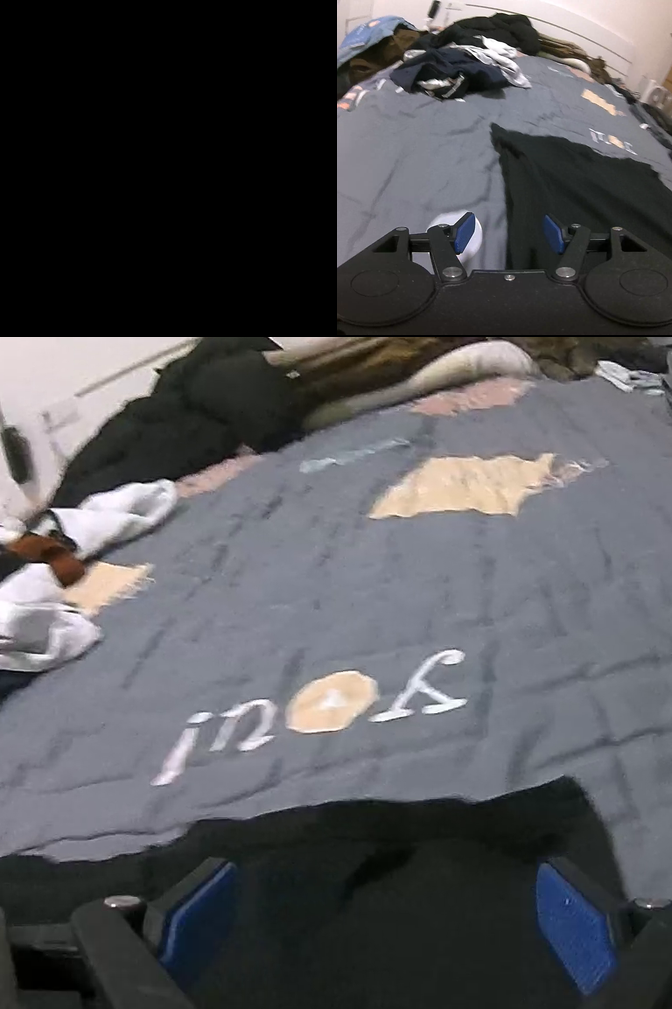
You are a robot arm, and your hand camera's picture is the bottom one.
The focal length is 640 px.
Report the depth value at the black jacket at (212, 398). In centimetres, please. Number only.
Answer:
127.1
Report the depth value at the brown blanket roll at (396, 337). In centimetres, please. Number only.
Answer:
122.2
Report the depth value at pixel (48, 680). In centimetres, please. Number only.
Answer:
60.8
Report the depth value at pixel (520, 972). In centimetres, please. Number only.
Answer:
19.3
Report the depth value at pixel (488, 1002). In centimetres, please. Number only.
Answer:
19.1
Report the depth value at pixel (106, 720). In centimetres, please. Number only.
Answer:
48.7
